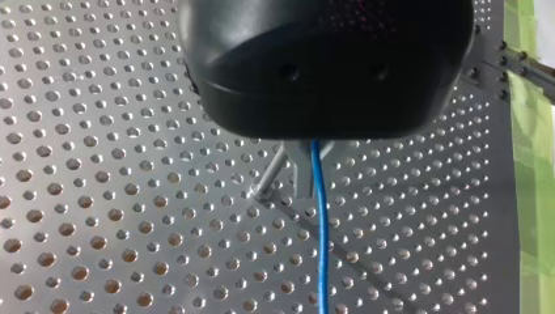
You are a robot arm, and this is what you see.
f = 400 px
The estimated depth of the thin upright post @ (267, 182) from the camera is twenty-eight centimetres.
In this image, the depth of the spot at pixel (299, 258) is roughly twenty-eight centimetres.
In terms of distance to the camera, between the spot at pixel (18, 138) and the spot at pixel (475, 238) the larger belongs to the spot at pixel (475, 238).
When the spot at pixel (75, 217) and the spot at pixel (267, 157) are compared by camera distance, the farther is the spot at pixel (267, 157).
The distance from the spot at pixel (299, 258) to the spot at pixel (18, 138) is twenty centimetres.
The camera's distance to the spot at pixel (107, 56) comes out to thirty-one centimetres.
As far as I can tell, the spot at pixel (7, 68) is twenty-eight centimetres from the camera.
